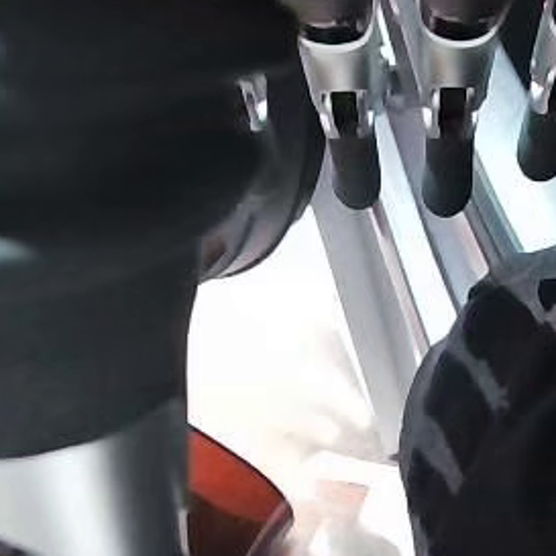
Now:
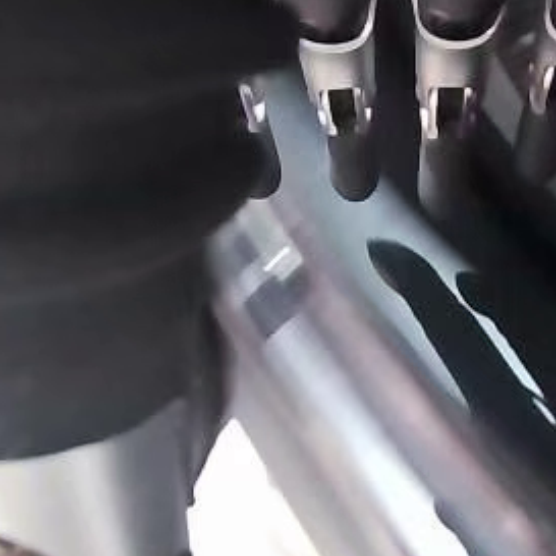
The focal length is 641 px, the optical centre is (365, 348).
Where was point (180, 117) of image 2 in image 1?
on the gripper
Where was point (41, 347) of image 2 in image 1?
on the gripper
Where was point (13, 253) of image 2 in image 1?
on the gripper
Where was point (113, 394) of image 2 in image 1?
on the gripper
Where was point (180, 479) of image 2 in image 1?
on the gripper
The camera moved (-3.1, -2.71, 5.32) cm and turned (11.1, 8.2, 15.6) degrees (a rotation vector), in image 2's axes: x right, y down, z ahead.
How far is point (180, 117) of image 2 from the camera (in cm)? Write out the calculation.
Match in image 1: it moves with the camera, so can't triangulate
Depth by eye ≈ 6.0 cm
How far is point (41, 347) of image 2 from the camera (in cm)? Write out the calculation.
Match in image 1: it moves with the camera, so can't triangulate
Depth by eye ≈ 6.4 cm
